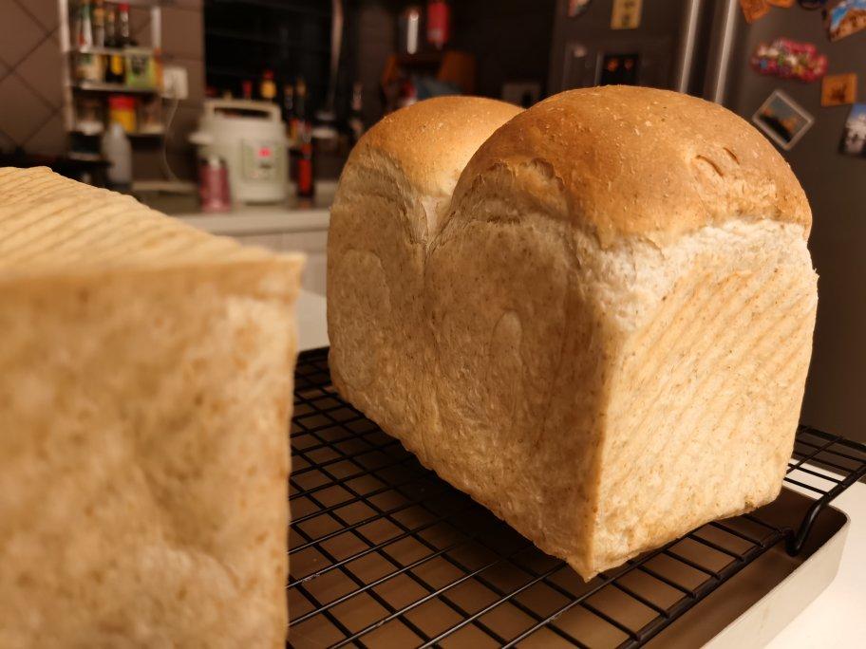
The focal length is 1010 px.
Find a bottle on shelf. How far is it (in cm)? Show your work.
Position in the image: (303, 143)
Opposite edges: (300, 78), (306, 197)
Apparent size = sqrt((306 - 300)^2 + (197 - 78)^2) = 119 px
Physical size: about 23.8 cm
Distance from the camera = focal length * physical size / apparent size = 1010 * 23.8 / 119 = 202.0 cm
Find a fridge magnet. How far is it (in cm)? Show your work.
Position in the image: (789, 60)
Opposite edges: (752, 56), (826, 64)
Apparent size = sqrt((826 - 752)^2 + (64 - 56)^2) = 74 px
Physical size: about 9.6 cm
Distance from the camera = focal length * physical size / apparent size = 1010 * 9.6 / 74 = 131.0 cm
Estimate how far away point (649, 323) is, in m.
0.79
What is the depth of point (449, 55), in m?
2.08
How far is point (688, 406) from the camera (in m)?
0.84
